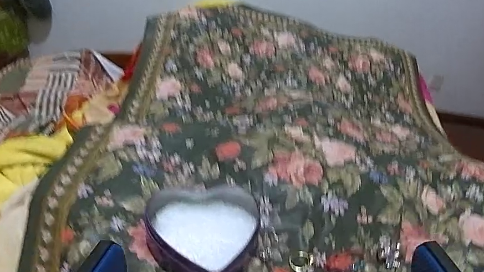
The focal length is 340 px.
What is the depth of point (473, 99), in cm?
187.0
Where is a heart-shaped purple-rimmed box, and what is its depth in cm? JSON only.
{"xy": [188, 271], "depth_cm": 24.1}
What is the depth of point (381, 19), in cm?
155.6
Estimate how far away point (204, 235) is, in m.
0.266
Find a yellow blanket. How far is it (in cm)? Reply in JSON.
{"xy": [16, 162], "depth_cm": 38.1}
